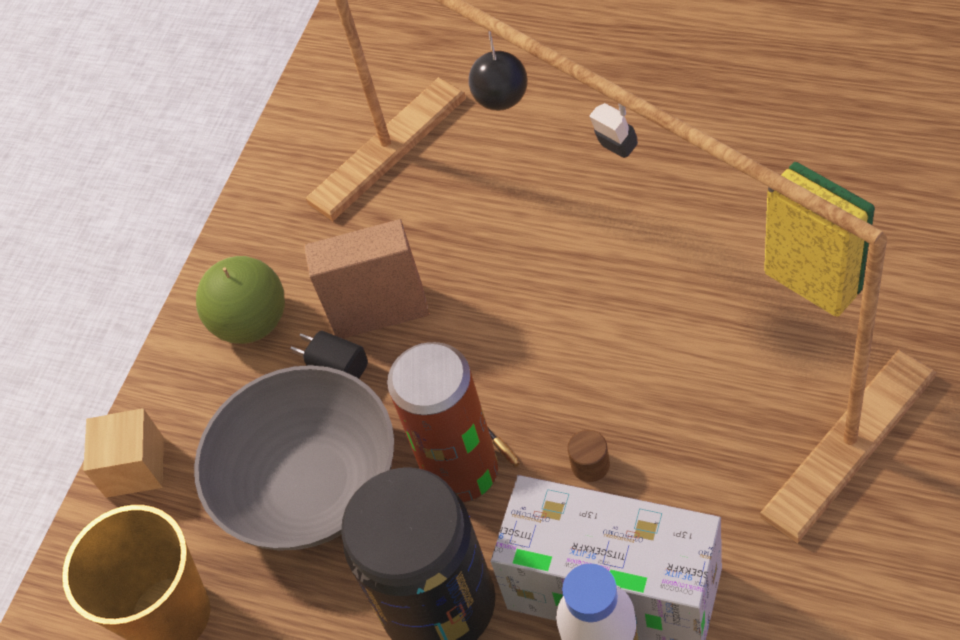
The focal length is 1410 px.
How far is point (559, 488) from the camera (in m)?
0.887
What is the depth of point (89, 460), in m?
0.996
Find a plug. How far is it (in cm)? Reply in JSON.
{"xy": [504, 449], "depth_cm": 99.2}
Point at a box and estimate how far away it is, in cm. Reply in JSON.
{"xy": [616, 538], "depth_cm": 86.3}
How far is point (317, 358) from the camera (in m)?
1.035
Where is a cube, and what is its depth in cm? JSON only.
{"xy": [123, 453], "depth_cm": 99.5}
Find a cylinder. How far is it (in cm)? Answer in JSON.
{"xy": [588, 455], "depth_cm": 95.7}
